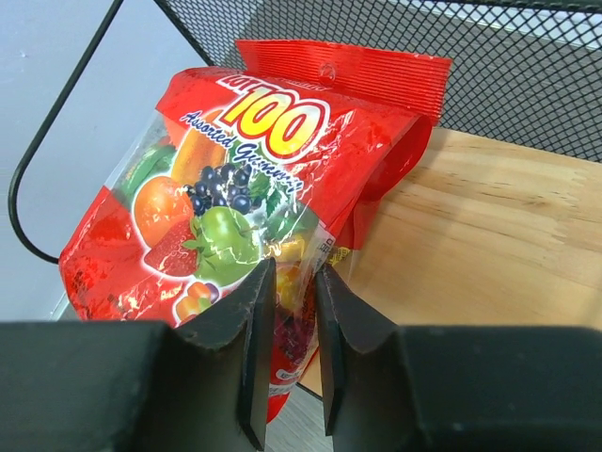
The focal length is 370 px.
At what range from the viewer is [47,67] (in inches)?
15.71

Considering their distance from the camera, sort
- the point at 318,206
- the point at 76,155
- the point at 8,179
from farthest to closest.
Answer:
1. the point at 76,155
2. the point at 8,179
3. the point at 318,206

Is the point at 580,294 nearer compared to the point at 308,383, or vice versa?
the point at 580,294

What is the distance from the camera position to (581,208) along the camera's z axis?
0.159 metres

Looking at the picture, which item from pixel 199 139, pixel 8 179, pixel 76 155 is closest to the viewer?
pixel 199 139

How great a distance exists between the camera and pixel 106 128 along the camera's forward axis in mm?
476

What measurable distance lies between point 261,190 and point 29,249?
0.139m

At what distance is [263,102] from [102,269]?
0.111 metres

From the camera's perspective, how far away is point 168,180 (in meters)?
0.171

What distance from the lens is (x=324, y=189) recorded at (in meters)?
0.138

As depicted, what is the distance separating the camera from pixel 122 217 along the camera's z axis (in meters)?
0.180

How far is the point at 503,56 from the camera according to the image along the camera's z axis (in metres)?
0.356

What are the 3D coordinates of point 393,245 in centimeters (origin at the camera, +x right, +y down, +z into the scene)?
(4.6, 1.0, 18.4)

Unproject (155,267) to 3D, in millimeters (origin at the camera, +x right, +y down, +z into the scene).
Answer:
(-66, 19, 166)

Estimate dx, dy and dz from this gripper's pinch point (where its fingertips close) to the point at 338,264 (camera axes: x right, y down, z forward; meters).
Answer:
(0.019, -0.001, 0.018)

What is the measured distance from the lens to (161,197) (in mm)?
170

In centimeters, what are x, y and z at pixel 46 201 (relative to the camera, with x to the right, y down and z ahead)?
(-32.3, -3.0, 46.0)

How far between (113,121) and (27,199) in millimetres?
140

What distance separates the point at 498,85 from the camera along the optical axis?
363 mm

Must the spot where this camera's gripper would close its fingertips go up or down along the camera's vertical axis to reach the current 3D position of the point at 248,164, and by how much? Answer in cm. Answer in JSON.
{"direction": "up", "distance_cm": 4.3}

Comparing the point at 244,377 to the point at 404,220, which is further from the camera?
the point at 404,220

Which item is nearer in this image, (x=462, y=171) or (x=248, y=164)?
(x=248, y=164)

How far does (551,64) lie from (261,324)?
381 millimetres

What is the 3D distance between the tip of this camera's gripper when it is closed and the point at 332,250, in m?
0.017

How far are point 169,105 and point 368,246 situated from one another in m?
0.123

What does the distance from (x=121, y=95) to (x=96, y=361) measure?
20.49 inches

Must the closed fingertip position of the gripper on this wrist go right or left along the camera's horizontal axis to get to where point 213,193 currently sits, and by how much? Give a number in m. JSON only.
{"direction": "left", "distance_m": 0.035}
